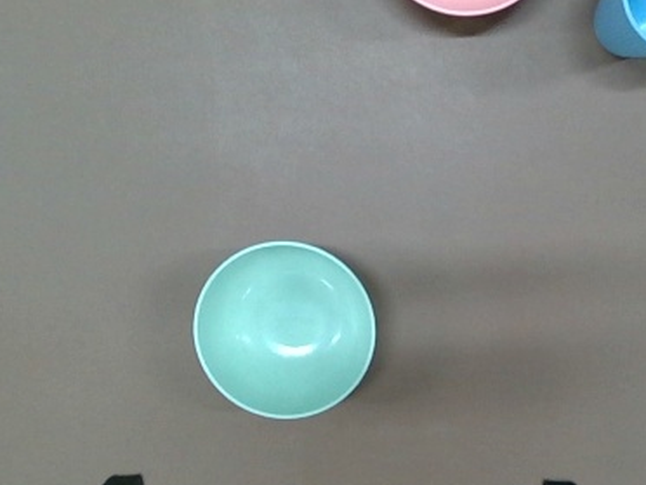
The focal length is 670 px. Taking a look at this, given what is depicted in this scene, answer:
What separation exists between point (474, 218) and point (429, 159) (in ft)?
0.196

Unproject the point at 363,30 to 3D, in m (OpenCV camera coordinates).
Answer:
(0.033, -0.165, 0.525)

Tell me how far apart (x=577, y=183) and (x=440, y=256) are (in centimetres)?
12.4

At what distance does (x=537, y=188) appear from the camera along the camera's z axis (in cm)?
52.5

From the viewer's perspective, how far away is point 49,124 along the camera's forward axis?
559mm

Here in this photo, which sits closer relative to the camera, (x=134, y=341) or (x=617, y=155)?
(x=617, y=155)

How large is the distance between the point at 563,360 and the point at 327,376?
0.641ft

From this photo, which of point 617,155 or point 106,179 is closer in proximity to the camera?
point 617,155

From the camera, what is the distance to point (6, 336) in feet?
1.919

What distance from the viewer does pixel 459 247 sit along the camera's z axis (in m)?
0.538

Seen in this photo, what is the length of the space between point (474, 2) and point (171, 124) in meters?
0.254

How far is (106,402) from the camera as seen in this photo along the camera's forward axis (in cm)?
58.4

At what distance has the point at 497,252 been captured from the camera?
53.4cm

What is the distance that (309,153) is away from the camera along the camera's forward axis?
0.541 metres

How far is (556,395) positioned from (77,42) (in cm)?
48.0

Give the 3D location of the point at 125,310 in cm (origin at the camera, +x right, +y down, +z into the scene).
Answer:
(-16.1, 5.6, 57.3)

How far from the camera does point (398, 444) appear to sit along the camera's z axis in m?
0.563

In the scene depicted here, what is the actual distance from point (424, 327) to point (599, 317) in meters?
0.145

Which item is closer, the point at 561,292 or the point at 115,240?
the point at 561,292

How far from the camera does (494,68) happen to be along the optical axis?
0.517 m

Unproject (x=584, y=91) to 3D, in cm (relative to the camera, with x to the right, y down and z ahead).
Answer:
(20.6, -11.9, 51.2)
